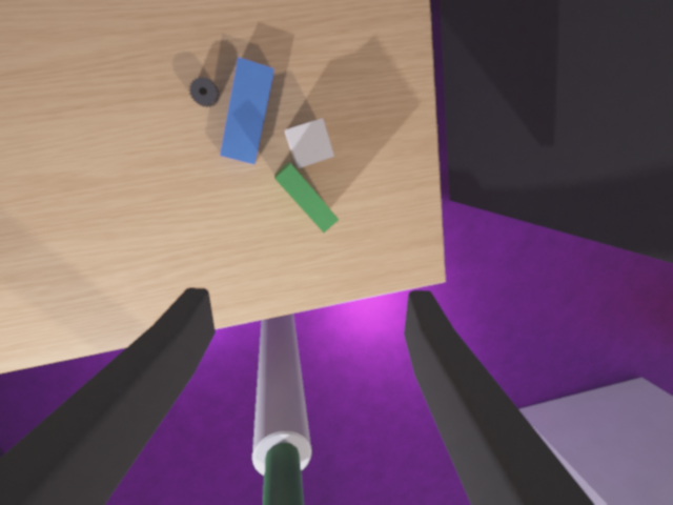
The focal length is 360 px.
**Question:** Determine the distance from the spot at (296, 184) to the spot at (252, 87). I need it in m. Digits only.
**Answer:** 0.126

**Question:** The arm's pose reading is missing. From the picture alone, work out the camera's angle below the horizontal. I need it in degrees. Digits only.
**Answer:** 72

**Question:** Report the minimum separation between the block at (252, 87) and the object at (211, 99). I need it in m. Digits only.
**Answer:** 0.015

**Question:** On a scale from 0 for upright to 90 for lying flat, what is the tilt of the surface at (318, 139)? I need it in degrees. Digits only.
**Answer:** 90

